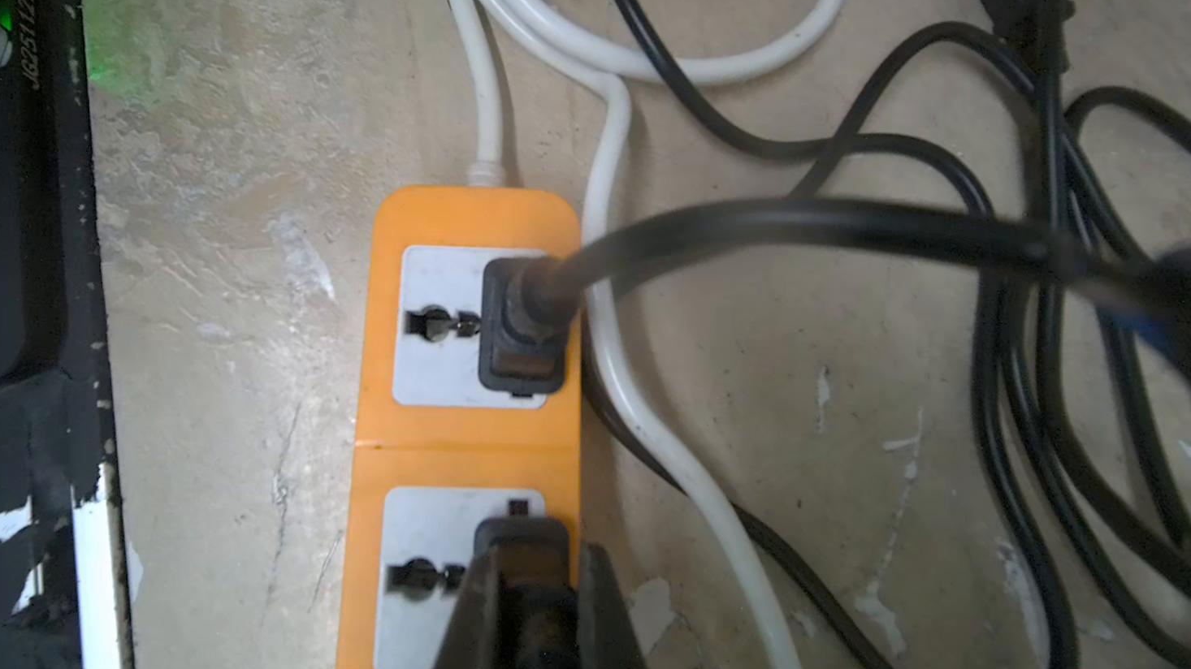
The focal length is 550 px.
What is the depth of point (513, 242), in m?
0.127
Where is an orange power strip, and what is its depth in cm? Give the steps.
Pixel: (460, 459)
Endpoints: (352, 469), (579, 488)
Apparent size = √((579 − 352)² + (488 − 469)²) = 228 px
Real size ≈ 4.8 cm
Distance = focal length × real size / apparent size = 550 × 4.8 / 228 = 11.6 cm
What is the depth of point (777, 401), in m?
0.150
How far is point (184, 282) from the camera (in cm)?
15.4
